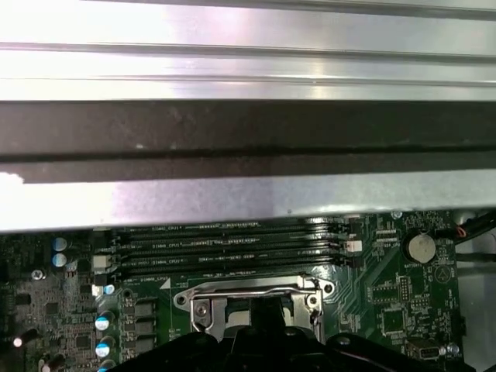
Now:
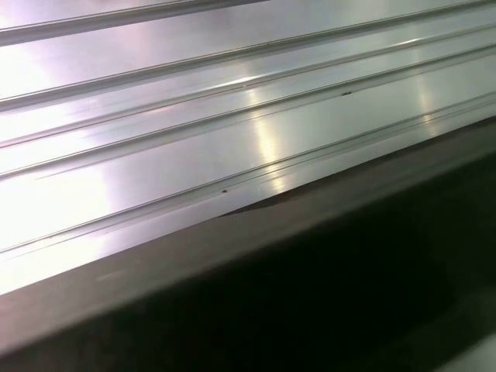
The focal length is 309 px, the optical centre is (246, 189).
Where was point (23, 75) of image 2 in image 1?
[144, 29]
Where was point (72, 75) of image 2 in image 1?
[179, 37]
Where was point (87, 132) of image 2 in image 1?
[175, 85]
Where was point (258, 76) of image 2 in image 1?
[327, 76]
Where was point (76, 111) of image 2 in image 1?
[173, 67]
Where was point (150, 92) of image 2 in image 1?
[234, 67]
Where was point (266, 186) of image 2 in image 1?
hidden
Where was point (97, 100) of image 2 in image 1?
[192, 62]
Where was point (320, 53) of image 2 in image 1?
[388, 71]
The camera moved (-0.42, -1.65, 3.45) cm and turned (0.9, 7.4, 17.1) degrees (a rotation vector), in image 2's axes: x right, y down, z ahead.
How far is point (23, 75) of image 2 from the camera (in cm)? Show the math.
In image 1: (144, 29)
Lens distortion: small
With the camera's turn undone = (144, 29) rotated by (-0.9, -7.4, -17.1) degrees = (54, 70)
Parallax in x = 54 - 23 = 31 px
Pixels from centre = 54 - 246 = -192 px
Depth = (focal length · move right - pixels from centre · move ahead) / parallax = (309 · (-0.42) - (-192) · 3.45) / 31 = (-129.78 - (-662.4)) / 31 = 532.62 / 31 = 17.2 cm
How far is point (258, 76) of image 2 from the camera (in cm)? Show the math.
In image 1: (327, 76)
Lens distortion: small
With the camera's turn undone = (327, 76) rotated by (-0.9, -7.4, -17.1) degrees = (251, 71)
Parallax in x = 251 - 258 = -7 px, too small to triangulate
Depth by eye ≈ 20.6 cm
